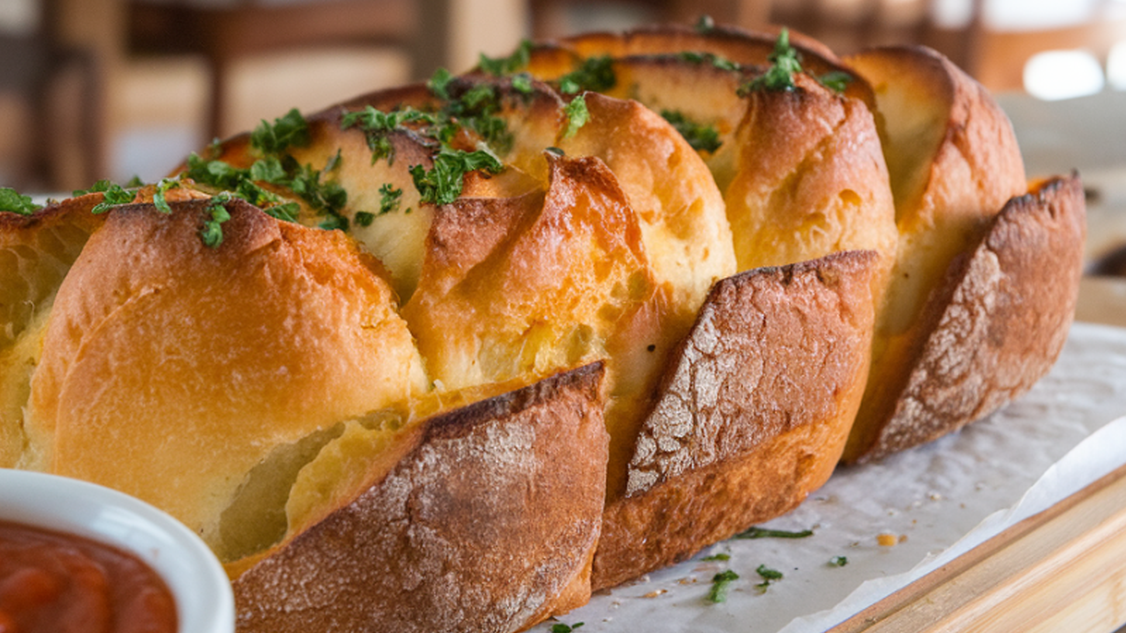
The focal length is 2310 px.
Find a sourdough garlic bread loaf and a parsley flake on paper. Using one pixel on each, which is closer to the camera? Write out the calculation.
Sourdough garlic bread loaf: pixel (510, 324), depth ~ 43.9 cm
Parsley flake on paper: pixel (770, 533), depth ~ 48.6 cm
Depths: 43.9 < 48.6
Closer to the camera: sourdough garlic bread loaf
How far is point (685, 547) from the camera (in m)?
0.475
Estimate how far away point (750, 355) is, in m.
0.466
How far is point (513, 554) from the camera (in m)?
0.428
